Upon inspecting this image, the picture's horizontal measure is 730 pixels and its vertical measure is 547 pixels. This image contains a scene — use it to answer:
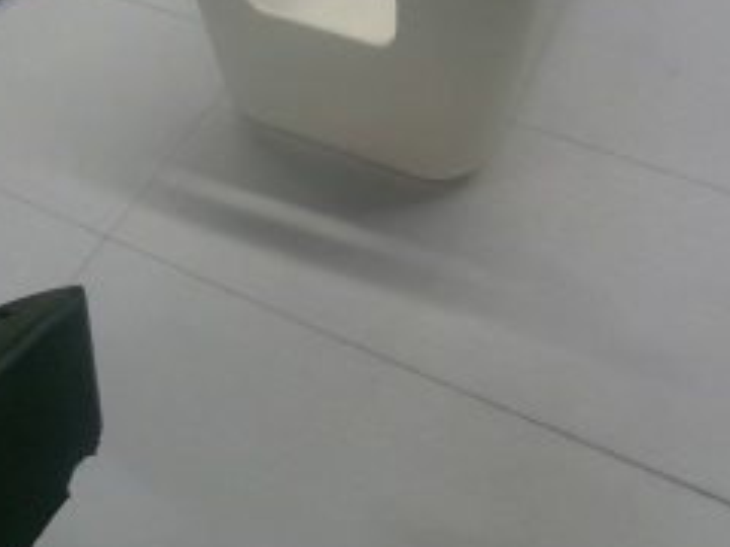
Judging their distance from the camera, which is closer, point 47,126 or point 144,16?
point 47,126

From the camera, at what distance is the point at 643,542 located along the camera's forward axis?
0.151m

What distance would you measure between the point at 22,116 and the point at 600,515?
0.699 feet

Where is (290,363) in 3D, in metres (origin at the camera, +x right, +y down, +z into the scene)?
(-0.020, 0.024, 0.174)

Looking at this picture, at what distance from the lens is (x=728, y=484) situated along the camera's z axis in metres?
0.157

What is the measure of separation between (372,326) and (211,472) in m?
0.055

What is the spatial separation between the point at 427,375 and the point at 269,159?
86 mm

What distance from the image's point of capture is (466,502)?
155 millimetres

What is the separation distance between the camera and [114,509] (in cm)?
15.6

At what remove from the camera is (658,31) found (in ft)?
0.774

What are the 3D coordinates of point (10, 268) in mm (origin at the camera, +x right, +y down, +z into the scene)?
(-103, -1, 190)

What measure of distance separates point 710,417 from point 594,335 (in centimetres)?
3.4

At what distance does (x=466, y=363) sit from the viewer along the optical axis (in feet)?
0.568

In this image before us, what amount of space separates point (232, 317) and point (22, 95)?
0.118 meters

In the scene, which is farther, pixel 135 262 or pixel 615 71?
pixel 615 71

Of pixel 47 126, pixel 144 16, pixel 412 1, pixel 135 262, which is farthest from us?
pixel 144 16

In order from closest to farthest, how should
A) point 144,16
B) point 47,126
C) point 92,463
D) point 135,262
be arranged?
1. point 92,463
2. point 135,262
3. point 47,126
4. point 144,16

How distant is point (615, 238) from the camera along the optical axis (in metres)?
0.192

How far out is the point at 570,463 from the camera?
6.29 inches

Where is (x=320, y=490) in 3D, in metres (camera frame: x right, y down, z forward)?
(-0.011, 0.052, 0.157)

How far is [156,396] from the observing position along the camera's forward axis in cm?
17.0

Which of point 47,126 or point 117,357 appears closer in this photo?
point 117,357

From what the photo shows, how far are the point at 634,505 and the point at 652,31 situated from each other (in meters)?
0.167
